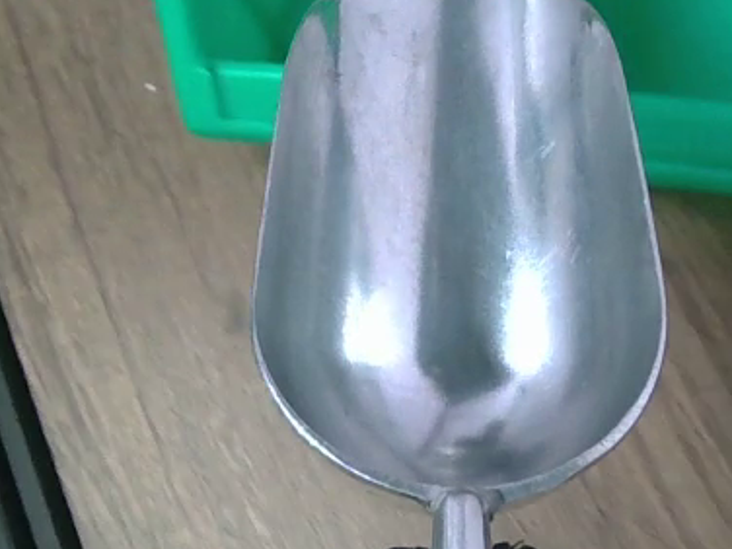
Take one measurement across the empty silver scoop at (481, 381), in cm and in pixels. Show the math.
True size: about 5.1 cm
Opposite edges: (265, 381), (655, 381)
Size in the image = 655 - 265 = 390 px
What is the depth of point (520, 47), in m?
0.130
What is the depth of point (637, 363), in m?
0.102
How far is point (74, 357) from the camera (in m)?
0.297
